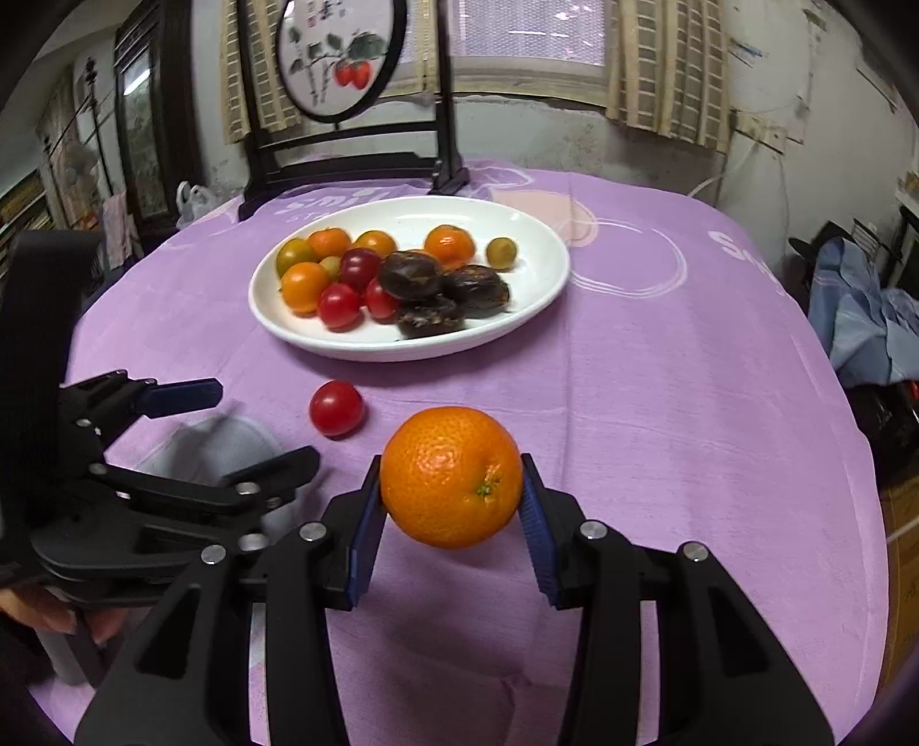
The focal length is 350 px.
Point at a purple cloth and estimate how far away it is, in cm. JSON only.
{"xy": [675, 392], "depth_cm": 18.6}
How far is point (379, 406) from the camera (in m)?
0.197
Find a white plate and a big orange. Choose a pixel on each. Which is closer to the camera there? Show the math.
White plate: pixel (537, 278), depth: about 26.2 cm
Big orange: pixel (451, 470), depth: about 9.2 cm
Compare the depths: 9.2 < 26.2
Answer: big orange
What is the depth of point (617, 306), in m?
0.245
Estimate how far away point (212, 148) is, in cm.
105.4
